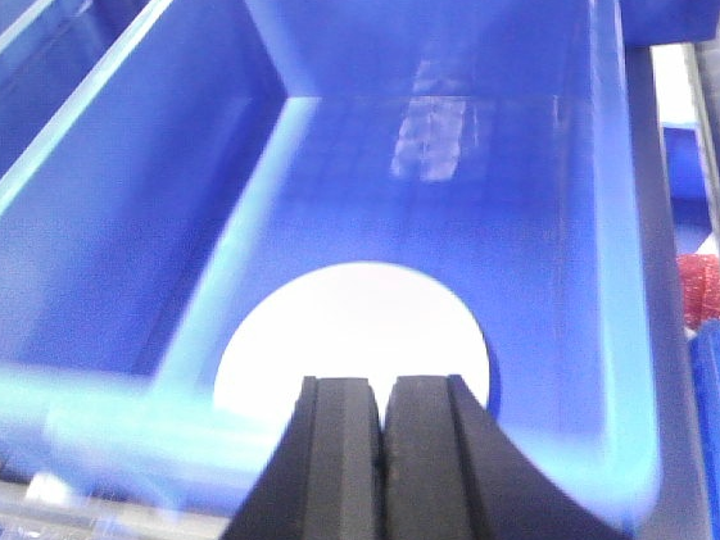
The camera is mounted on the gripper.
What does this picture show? A dark two-fingered gripper is held over an open blue bin with a round white object inside, with more blue containers around it.
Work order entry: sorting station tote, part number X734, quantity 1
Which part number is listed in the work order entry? The part number listed is X734.
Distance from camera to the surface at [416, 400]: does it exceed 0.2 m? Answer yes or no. no
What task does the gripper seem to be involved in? Picking or placing an item in a bin
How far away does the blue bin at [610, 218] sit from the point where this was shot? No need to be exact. approximately 0.30 m
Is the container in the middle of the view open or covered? Open at the top
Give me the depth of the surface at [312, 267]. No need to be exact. approximately 0.53 m
